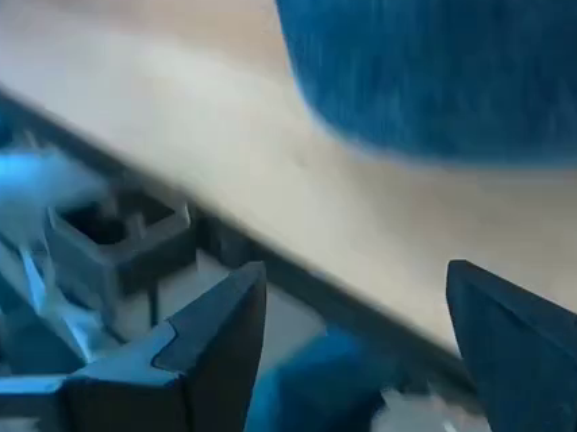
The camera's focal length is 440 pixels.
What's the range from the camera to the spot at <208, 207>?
Depth: 201 millimetres.
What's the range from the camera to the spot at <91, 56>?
Depth: 220 millimetres.
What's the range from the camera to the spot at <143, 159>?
Depth: 220 millimetres.
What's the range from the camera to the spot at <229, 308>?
Depth: 79 millimetres.
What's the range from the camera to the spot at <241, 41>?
Depth: 160 millimetres.
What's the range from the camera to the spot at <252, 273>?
Depth: 97 millimetres.
